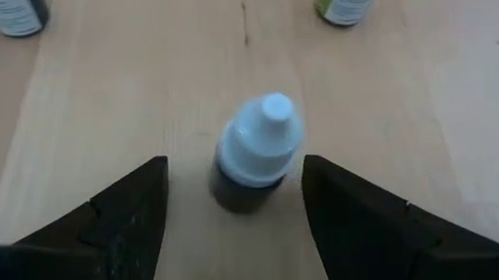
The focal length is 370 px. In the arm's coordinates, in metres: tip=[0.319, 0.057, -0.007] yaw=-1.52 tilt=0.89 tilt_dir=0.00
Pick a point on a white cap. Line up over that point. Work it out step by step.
White cap: pixel (254, 152)
Where the gripper would land: (240, 172)
Gap right in the picture ≈ 0.000 m
Gap up in the picture ≈ -0.008 m (as if seen from straight overhead; perspective puts the point's pixel above the landing spot)
Picture right, in the arm's axes = (cos(yaw), sin(yaw)) = (cos(-1.52), sin(-1.52)) = (0.051, -0.999)
Picture up, in the arm's axes = (-sin(yaw), cos(yaw)) = (0.999, 0.051)
Move = gap right × picture right + gap up × picture up = 0.000 × (0.051, -0.999) + (-0.008) × (0.999, 0.051) = (-0.008, 0.000) m
Target = tip + move = (0.319, 0.057) + (-0.008, 0.000) = (0.311, 0.057) m
Distance to move = √((-0.008)² + 0.000²) = 0.008 m
Lined up before moving (within 0.02 m)? 0.008 < 0.02, so yes
